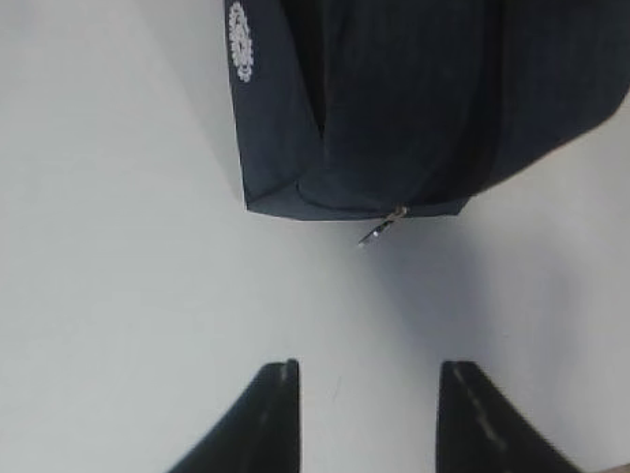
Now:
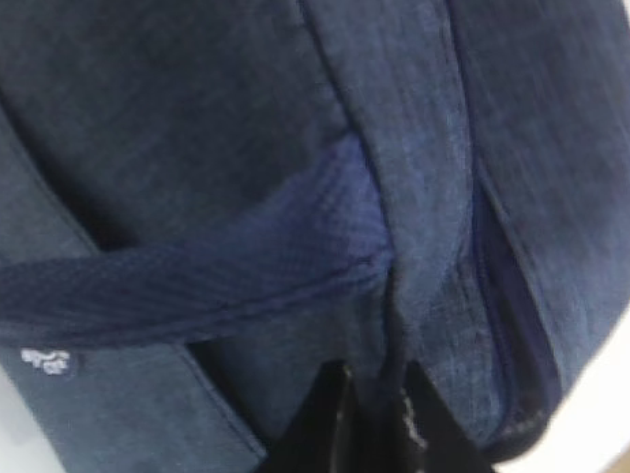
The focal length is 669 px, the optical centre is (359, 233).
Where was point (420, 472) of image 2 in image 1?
on the gripper
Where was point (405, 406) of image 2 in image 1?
on the gripper
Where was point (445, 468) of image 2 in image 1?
on the gripper
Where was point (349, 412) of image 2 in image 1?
on the gripper
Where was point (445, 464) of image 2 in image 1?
on the gripper
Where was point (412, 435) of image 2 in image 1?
on the gripper
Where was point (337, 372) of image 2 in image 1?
on the gripper
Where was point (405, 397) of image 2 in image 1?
on the gripper
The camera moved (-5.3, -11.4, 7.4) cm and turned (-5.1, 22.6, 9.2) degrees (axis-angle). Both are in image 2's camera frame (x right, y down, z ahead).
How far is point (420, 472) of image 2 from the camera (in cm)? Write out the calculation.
Same point in image 1: it moves with the camera, so can't triangulate
Estimated depth ≈ 8.1 cm
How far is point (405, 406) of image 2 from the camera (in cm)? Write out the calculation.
Same point in image 1: it moves with the camera, so can't triangulate
Estimated depth ≈ 9.7 cm
